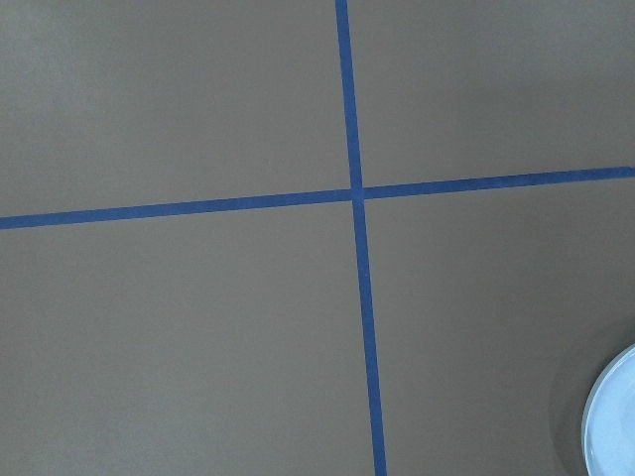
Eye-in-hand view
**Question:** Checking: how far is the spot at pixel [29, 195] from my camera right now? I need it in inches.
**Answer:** Approx. 15.0 inches

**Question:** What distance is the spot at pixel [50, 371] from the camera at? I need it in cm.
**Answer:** Approx. 38.5 centimetres

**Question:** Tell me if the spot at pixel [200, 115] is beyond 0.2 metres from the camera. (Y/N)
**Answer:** Y

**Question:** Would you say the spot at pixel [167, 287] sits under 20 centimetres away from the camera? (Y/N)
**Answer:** N

